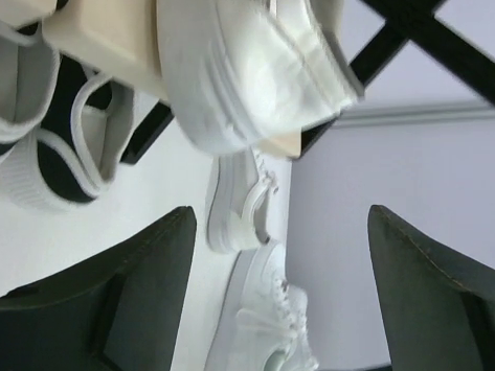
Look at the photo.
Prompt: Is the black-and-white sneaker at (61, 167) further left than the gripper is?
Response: Yes.

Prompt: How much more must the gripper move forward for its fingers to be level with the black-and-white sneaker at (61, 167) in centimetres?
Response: 10.8

